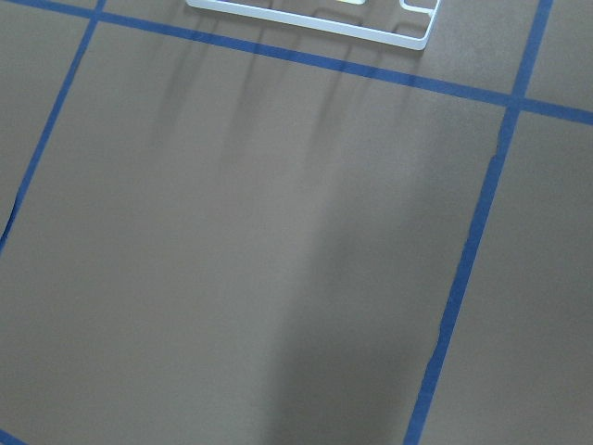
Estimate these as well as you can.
1. Work out how far point (31, 233) is from the camera's viewpoint.
a: 60 centimetres b: 40 centimetres
b
2. is point (286, 100) behind point (540, 187) depth-wise
a: No b: Yes
b
3. Which of point (58, 320) and point (350, 300) is at the front, depth-wise?
a: point (58, 320) b: point (350, 300)
b
4. Tell me the distance between the camera and point (353, 233).
a: 48 centimetres b: 34 centimetres
b
5. Guess how far point (514, 87) is from the lens.
a: 17 centimetres b: 33 centimetres
b
6. Straight-line distance, point (353, 233) to point (58, 320)?
a: 4 centimetres b: 15 centimetres c: 8 centimetres d: 27 centimetres
d
